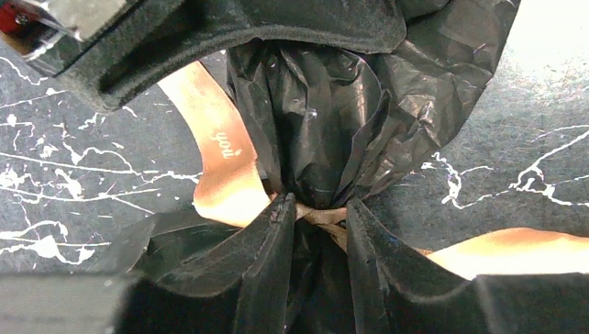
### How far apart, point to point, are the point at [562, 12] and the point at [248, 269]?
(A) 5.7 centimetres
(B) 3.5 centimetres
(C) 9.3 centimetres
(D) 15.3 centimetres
D

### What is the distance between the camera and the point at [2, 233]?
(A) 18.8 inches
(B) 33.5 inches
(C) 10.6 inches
C

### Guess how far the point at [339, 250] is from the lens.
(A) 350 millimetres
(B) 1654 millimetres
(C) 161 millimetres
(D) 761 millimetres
C

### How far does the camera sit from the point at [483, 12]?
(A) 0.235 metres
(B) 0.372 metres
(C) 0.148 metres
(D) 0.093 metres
C

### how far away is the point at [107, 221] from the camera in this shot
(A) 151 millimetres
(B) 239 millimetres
B

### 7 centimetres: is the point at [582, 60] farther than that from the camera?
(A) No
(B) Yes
B

